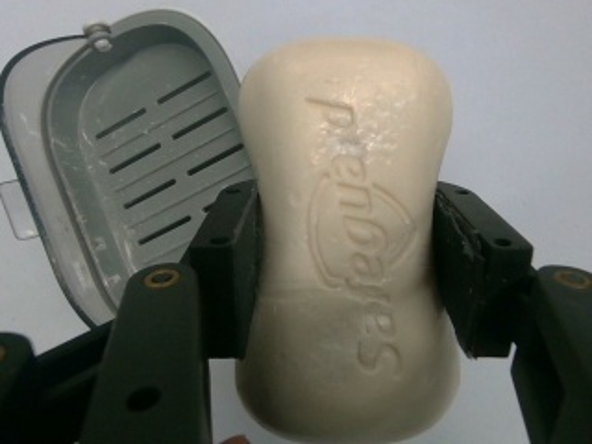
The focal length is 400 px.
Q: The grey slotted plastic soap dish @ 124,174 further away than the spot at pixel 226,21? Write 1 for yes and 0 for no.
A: 0
